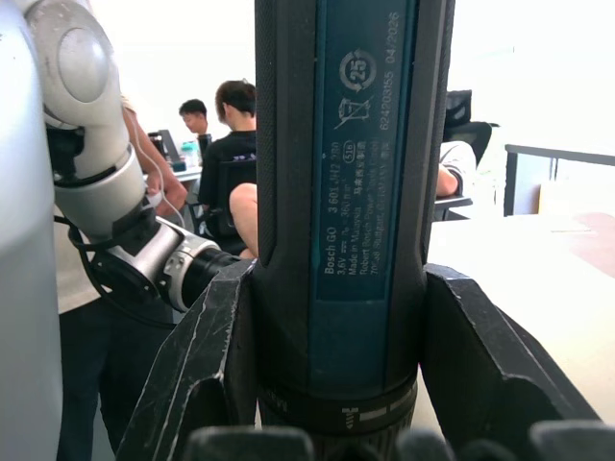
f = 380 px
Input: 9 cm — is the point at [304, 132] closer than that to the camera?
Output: Yes
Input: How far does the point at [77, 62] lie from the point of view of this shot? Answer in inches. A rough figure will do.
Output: Approximately 8 in
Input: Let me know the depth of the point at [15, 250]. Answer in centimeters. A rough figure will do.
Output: Approximately 15 cm
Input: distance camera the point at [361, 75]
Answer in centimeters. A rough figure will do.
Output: Approximately 6 cm
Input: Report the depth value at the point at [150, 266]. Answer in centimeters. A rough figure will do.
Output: Approximately 30 cm
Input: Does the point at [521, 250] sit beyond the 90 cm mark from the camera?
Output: No
